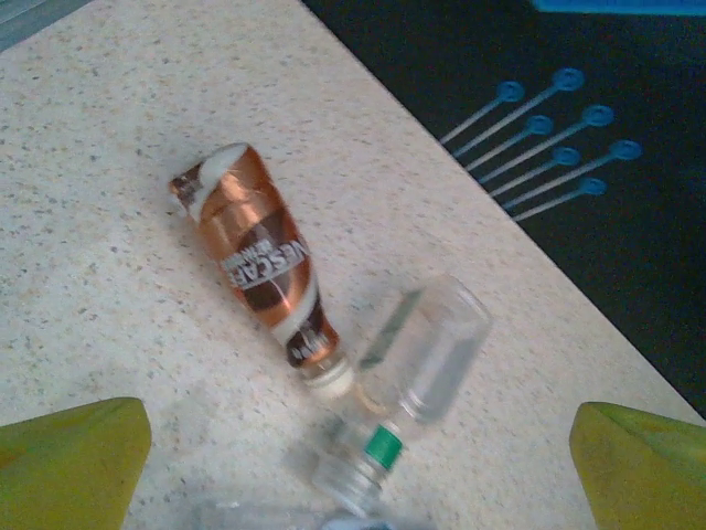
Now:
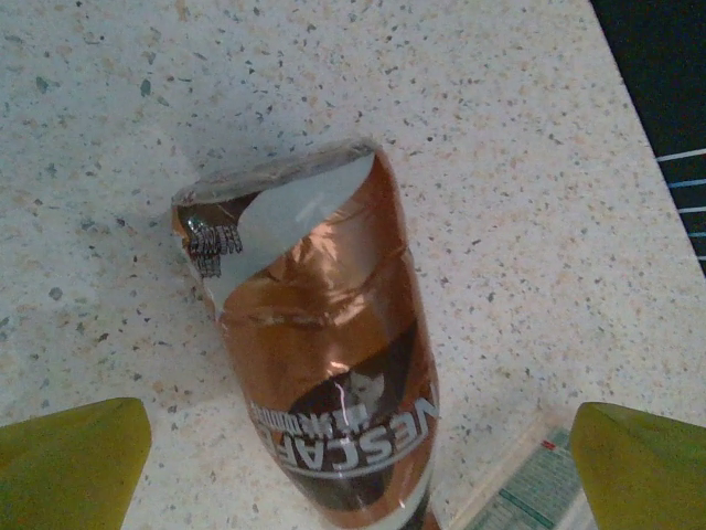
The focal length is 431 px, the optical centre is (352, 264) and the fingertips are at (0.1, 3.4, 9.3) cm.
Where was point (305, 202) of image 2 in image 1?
[220, 161]
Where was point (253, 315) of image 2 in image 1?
[212, 213]
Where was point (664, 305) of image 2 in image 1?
[475, 226]
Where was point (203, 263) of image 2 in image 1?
[188, 198]
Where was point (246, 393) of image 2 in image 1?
[218, 257]
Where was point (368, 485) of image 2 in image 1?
[281, 282]
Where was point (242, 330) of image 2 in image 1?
[209, 223]
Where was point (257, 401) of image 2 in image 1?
[223, 258]
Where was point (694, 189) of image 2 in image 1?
[471, 151]
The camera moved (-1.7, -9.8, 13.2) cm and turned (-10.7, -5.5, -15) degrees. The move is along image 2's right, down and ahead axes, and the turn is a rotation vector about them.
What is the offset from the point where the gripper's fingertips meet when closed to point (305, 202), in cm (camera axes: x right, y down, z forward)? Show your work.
In image 1: (220, 161)
Lens distortion: small
Corrected for the turn = (220, 161) rotated by (10.7, 5.5, 15) degrees = (299, 47)
Disparity in y = 47 - 202 = -155 px
Pixels from centre = 47 - 264 = -217 px
Depth = (focal length * move down - pixels from centre * move ahead) / disparity = (431 * (-9.8) - (-217) * 13.2) / (-155) = (-4223.8 - (-2864.4)) / (-155) = -1359.4 / (-155) = 8.8 cm
Right of the camera = (x - centre x) * depth / focal length = (305 - 352) * 8.8 / 431 = -1.0 cm
Down from the camera = (y - centre y) * depth / focal length = (202 - 264) * 8.8 / 431 = -1.3 cm
From the fingertips = (right, down, depth) - fingertips = (-1.0, -1.3, 8.8) - (0.1, 3.4, 9.3) = (-1.1, -4.7, -0.5) cm
Would the fingertips close on that exact spot? no
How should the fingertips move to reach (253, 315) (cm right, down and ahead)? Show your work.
In image 1: (212, 213)
Lens distortion: small
Corrected for the turn = (212, 213) rotated by (10.7, 5.5, 15) degrees = (279, 101)
Disparity in y = 101 - 315 = -214 px
Pixels from centre = 101 - 264 = -163 px
Depth = (focal length * move down - pixels from centre * move ahead) / disparity = (431 * (-9.8) - (-163) * 13.2) / (-214) = (-4223.8 - (-2151.6)) / (-214) = -2072.2 / (-214) = 9.7 cm
Right of the camera = (x - centre x) * depth / focal length = (253 - 352) * 9.7 / 431 = -2.2 cm
Down from the camera = (y - centre y) * depth / focal length = (315 - 264) * 9.7 / 431 = 1.1 cm
From the fingertips = (right, down, depth) - fingertips = (-2.2, 1.1, 9.7) - (0.1, 3.4, 9.3) = (-2.3, -2.3, 0.4) cm
Would the fingertips close on that exact spot? no
